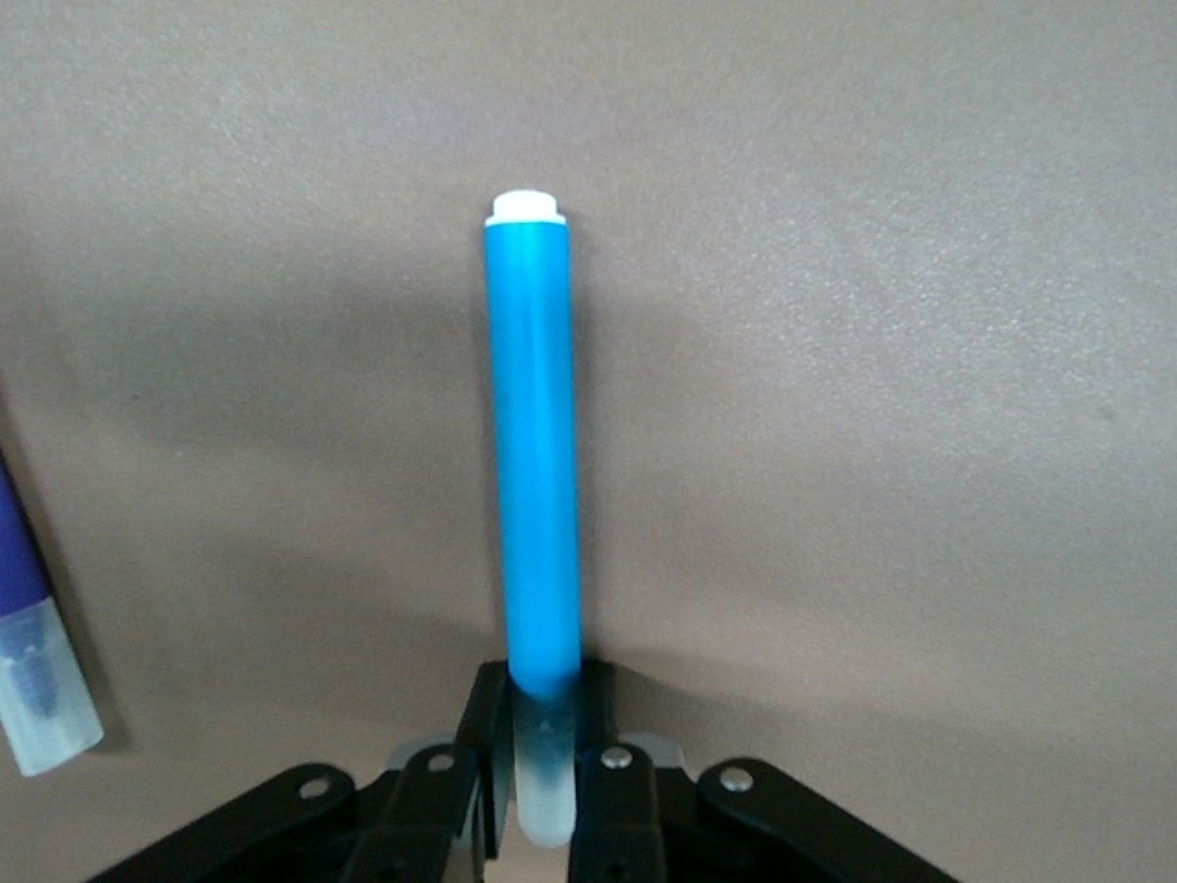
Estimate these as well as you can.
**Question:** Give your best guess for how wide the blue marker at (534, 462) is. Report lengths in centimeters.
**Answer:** 1.5 cm.

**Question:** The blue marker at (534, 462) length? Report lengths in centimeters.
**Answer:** 9.7 cm.

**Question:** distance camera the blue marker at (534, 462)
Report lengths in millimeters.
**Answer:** 133 mm.

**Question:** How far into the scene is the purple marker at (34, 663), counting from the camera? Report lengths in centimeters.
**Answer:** 15.4 cm.

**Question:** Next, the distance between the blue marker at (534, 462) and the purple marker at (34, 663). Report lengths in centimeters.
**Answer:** 12.1 cm.

